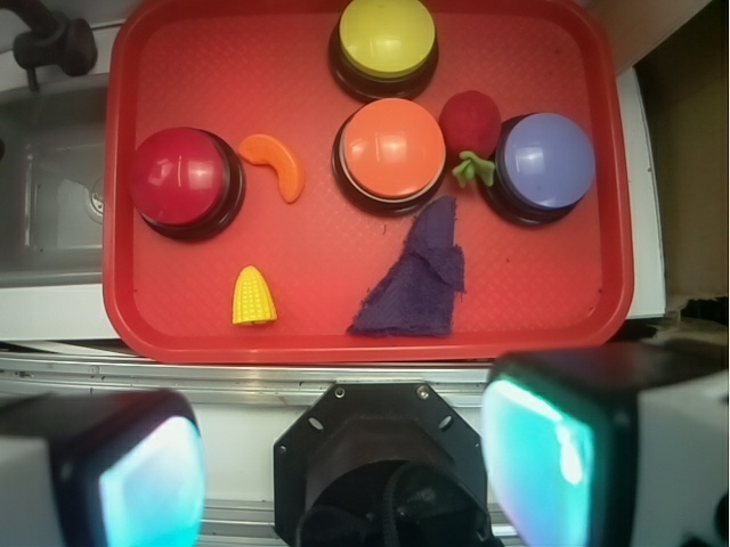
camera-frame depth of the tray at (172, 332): 0.288 m
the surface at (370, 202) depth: 0.277 m
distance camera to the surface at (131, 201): 0.285 m
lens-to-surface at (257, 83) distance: 0.294 m
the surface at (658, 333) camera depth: 0.308 m
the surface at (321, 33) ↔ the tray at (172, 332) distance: 0.266 m
